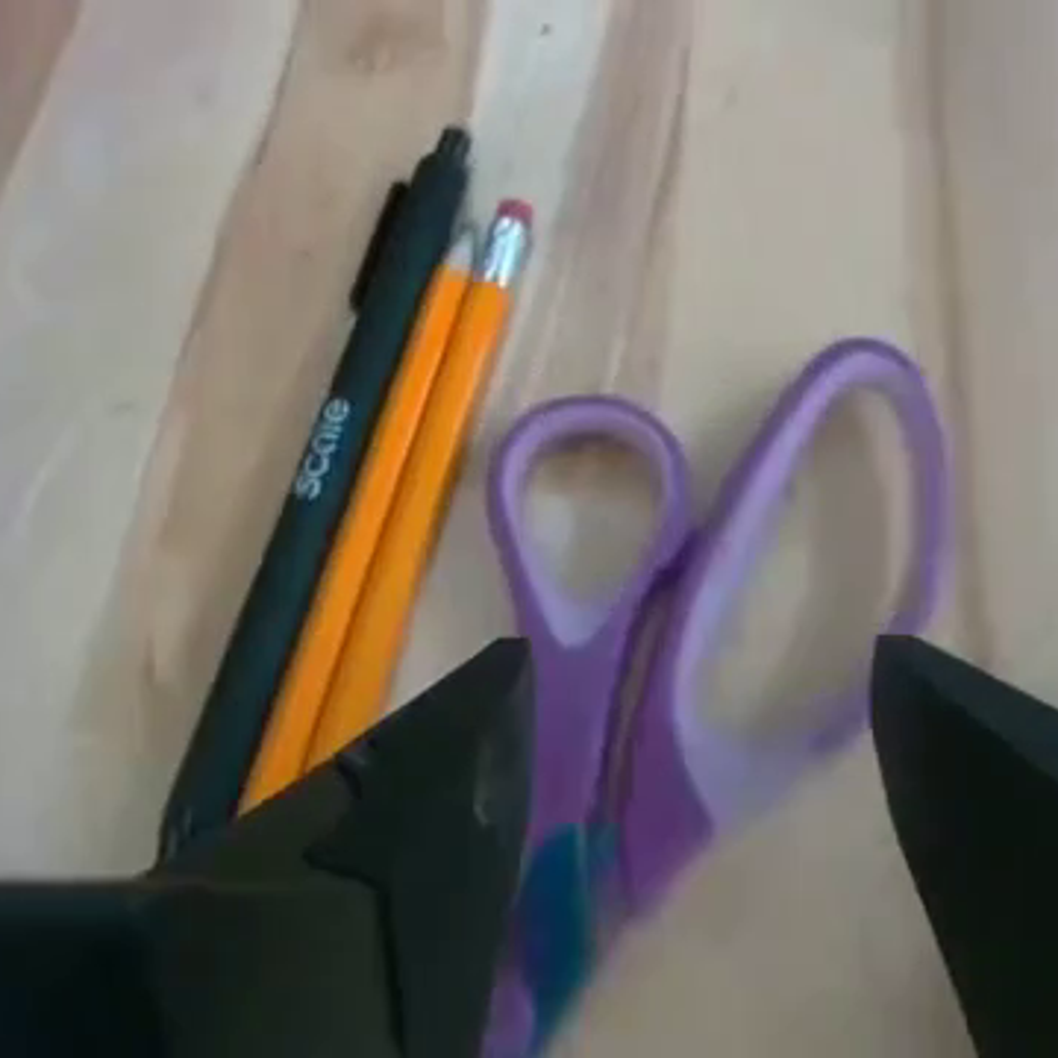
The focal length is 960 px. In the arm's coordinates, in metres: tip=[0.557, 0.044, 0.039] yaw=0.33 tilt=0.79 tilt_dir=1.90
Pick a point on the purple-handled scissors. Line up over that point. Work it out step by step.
Purple-handled scissors: pixel (615, 839)
Spot straight below the gripper: (709, 748)
Offset right in the picture: about -0.014 m
Offset up in the picture: about -0.012 m
Picture right, in the arm's axes = (cos(yaw), sin(yaw)) = (cos(0.33), sin(0.33)) = (0.946, 0.324)
Picture up, in the arm's axes = (-sin(yaw), cos(yaw)) = (-0.324, 0.946)
Move = offset right * picture right + offset up * picture up = -0.014 * (0.946, 0.324) + (-0.012) * (-0.324, 0.946) = (-0.009, -0.016) m
Goal = tip + move = (0.557, 0.044) + (-0.009, -0.016) = (0.548, 0.028) m
Distance to move = sqrt((-0.009)^2 + (-0.016)^2) = 0.018 m
Lined up already (within 0.02 m)? 0.018 < 0.02, so yes
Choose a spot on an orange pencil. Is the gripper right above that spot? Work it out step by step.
Orange pencil: pixel (360, 686)
Spot straight below the gripper: (709, 748)
Offset right in the picture: about -0.052 m
Offset up in the picture: about 0.009 m
Picture right, in the arm's axes = (cos(yaw), sin(yaw)) = (cos(0.33), sin(0.33)) = (0.946, 0.324)
Picture up, in the arm's axes = (-sin(yaw), cos(yaw)) = (-0.324, 0.946)
Move = offset right * picture right + offset up * picture up = -0.052 * (0.946, 0.324) + 0.009 * (-0.324, 0.946) = (-0.052, -0.008) m
Goal = tip + move = (0.557, 0.044) + (-0.052, -0.008) = (0.505, 0.036) m
Distance to move = sqrt((-0.052)^2 + (-0.008)^2) = 0.053 m
Lined up (within 0.02 m)? 0.053 >= 0.02, so no
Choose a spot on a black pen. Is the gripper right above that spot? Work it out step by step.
Black pen: pixel (424, 204)
Spot straight below the gripper: (709, 748)
Offset right in the picture: about -0.049 m
Offset up in the picture: about 0.096 m
Picture right, in the arm's axes = (cos(yaw), sin(yaw)) = (cos(0.33), sin(0.33)) = (0.946, 0.324)
Picture up, in the arm's axes = (-sin(yaw), cos(yaw)) = (-0.324, 0.946)
Move = offset right * picture right + offset up * picture up = -0.049 * (0.946, 0.324) + 0.096 * (-0.324, 0.946) = (-0.077, 0.075) m
Goal = tip + move = (0.557, 0.044) + (-0.077, 0.075) = (0.480, 0.119) m
Distance to move = sqrt((-0.077)^2 + 0.075^2) = 0.107 m
Lined up (within 0.02 m)? 0.107 >= 0.02, so no
